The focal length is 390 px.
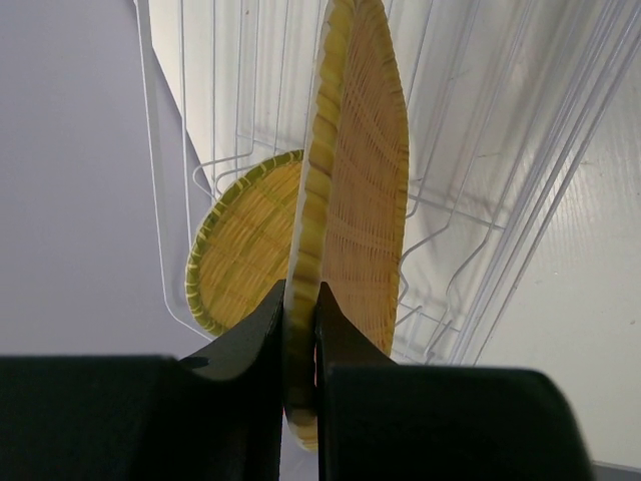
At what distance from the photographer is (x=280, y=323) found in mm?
110

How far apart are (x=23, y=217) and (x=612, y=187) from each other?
47.0cm

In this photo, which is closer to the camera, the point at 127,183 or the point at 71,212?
the point at 71,212

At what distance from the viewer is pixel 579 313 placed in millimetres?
315

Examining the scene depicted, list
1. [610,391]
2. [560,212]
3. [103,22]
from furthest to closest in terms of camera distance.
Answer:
[103,22] > [610,391] > [560,212]

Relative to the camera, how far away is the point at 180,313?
1.479 ft

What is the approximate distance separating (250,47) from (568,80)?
0.878 ft

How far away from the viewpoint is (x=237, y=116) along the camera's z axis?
1.348ft

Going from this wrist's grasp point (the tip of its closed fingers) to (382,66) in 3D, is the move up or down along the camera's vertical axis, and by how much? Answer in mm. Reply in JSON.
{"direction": "up", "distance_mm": 100}

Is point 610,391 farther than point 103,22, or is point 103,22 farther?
point 103,22

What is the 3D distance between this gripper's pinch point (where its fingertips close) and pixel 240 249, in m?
0.157

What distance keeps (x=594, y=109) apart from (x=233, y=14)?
31.0 cm

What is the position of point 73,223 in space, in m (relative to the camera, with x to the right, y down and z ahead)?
(-0.235, -0.018, 0.372)

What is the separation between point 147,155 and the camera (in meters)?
0.441

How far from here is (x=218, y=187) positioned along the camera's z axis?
18.45 inches

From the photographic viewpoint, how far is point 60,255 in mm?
361

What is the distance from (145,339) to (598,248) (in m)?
0.423

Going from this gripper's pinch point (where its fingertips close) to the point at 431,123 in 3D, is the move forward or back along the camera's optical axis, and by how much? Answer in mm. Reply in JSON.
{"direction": "forward", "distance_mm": 165}

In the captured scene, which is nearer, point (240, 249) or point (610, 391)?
point (240, 249)

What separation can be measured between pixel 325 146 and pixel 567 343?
316mm

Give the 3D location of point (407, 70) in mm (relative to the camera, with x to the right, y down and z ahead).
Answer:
(69, -135, 306)

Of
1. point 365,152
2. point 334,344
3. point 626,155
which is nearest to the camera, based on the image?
point 334,344

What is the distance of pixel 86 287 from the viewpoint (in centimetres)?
37.5

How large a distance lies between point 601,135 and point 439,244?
143 millimetres

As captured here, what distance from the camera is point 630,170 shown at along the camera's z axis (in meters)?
0.261

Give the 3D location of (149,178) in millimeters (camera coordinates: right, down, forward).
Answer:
(-191, -72, 440)

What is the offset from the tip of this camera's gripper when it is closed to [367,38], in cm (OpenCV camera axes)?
(2.6, -10.2, 1.1)
